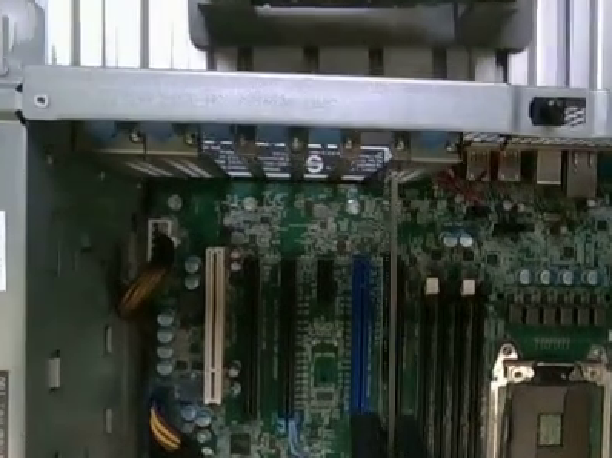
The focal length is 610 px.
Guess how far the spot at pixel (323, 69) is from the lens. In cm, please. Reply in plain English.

Relative to the camera, the spot at pixel (323, 69) sits at a depth of 37.3 centimeters.

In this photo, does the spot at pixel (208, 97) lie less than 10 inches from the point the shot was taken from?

yep

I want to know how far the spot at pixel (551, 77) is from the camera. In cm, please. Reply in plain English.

Along the camera's viewing axis, the spot at pixel (551, 77) is 37.6 centimeters out.

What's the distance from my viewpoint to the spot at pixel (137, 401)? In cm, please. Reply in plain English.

The camera is separated from the spot at pixel (137, 401) by 33.6 centimeters.

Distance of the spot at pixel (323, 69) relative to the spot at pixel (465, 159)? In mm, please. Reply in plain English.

Straight-line distance, the spot at pixel (465, 159) to the spot at pixel (323, 69): 103 millimeters.

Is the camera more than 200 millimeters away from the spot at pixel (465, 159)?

yep

